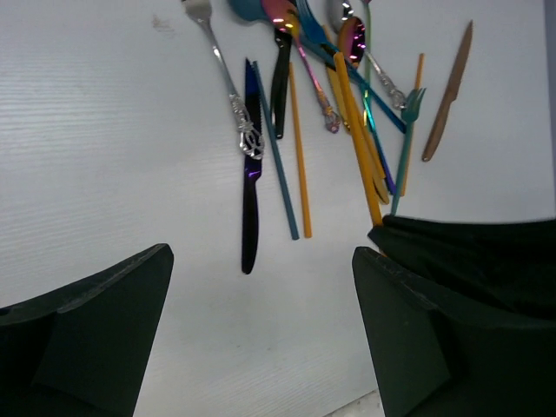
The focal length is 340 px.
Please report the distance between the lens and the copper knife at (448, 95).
Somewhere near 452 mm.
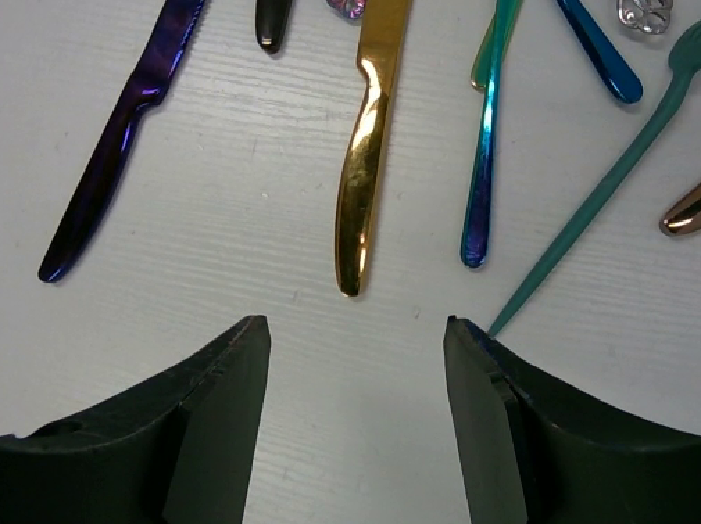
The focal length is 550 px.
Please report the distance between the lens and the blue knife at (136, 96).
Somewhere near 257 mm.
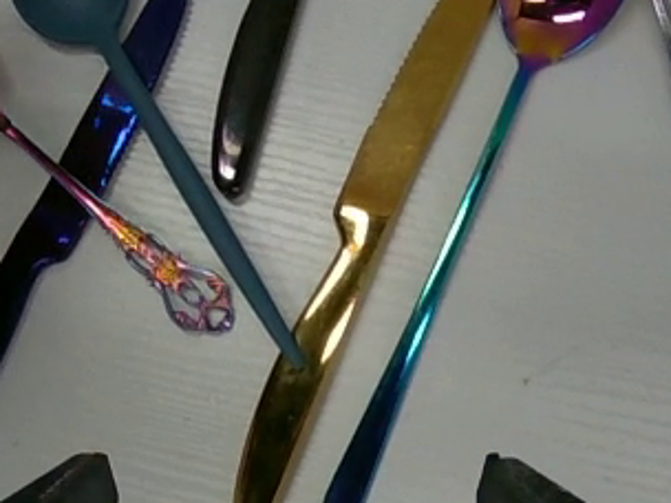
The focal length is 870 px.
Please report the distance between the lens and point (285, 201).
Somewhere near 279 mm.
